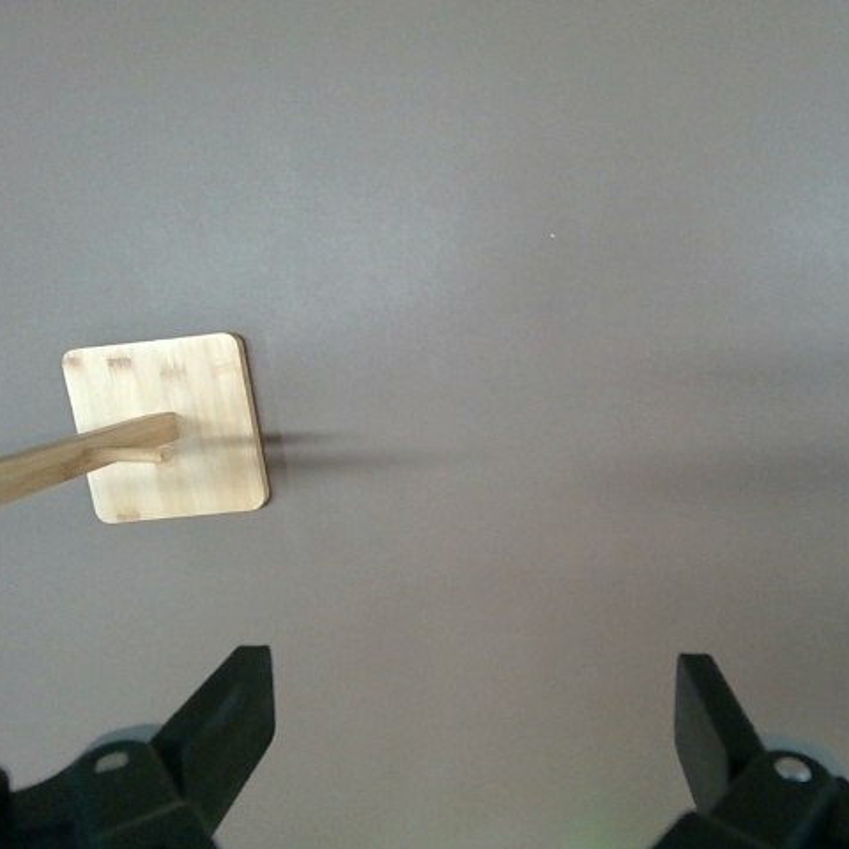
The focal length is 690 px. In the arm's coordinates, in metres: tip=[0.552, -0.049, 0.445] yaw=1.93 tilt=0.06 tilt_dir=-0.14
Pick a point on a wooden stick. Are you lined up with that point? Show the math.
Wooden stick: at (7, 478)
Going straight down, the gripper lands at: (521, 430)
Error right in the picture: about -0.301 m
Error up in the picture: about 0.007 m, after correcting for the viewing angle (in raw pixels, the point is below the landing spot)
Picture right, in the arm's axes = (cos(yaw), sin(yaw)) = (cos(1.93), sin(1.93)) = (-0.352, 0.936)
Picture up, in the arm's axes = (-sin(yaw), cos(yaw)) = (-0.936, -0.352)
Move = error right * picture right + error up * picture up = -0.301 * (-0.352, 0.936) + 0.007 * (-0.936, -0.352) = (0.099, -0.284) m
New position = tip + move = (0.552, -0.049) + (0.099, -0.284) = (0.651, -0.333) m
Distance to move = sqrt(0.099^2 + (-0.284)^2) = 0.301 m
Lined up (within 0.02 m)? 0.301 >= 0.02, so no
